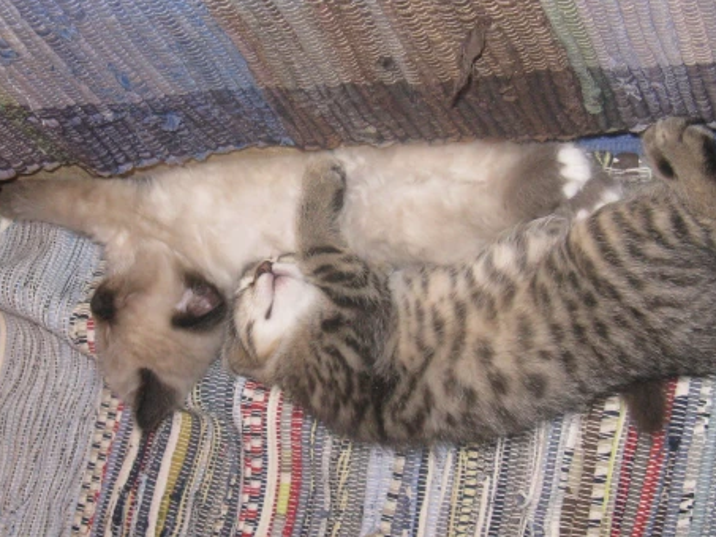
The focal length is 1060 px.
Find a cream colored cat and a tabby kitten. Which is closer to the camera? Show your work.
Cream colored cat: at (256, 218), depth ≈ 55.3 cm
Tabby kitten: at (535, 296), depth ≈ 47.3 cm
Depths: 47.3 < 55.3
Closer: tabby kitten
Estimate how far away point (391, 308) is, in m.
0.515
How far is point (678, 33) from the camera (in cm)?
34.9
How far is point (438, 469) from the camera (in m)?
0.479
